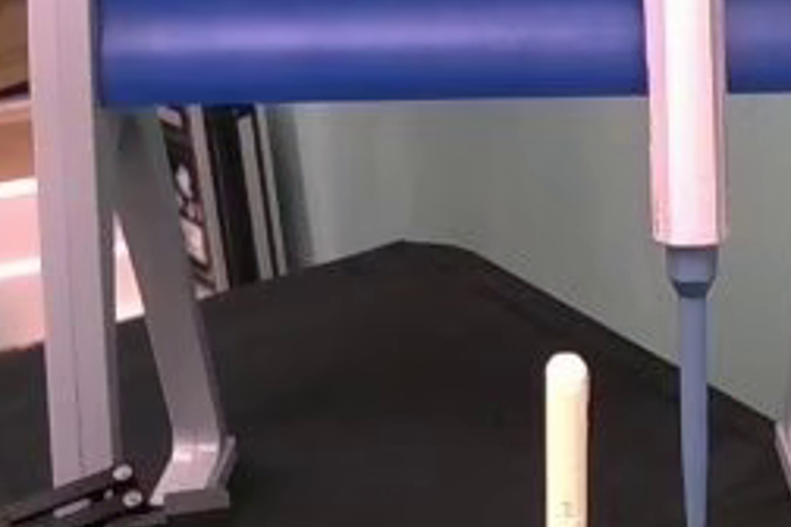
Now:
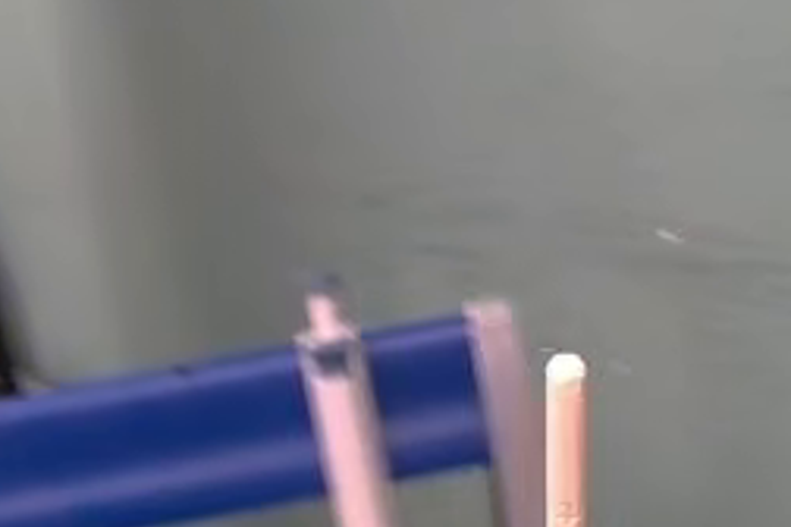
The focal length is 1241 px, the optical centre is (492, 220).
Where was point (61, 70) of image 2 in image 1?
out of view
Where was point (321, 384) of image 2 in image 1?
out of view
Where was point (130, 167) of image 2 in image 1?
out of view
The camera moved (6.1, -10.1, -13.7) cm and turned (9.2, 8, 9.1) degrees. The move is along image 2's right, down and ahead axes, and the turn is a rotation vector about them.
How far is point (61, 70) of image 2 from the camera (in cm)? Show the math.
In image 1: out of view, so can't triangulate
Depth by eye ≈ 153.6 cm
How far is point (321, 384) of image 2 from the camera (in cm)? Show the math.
In image 1: out of view, so can't triangulate
Depth by eye ≈ 53.0 cm
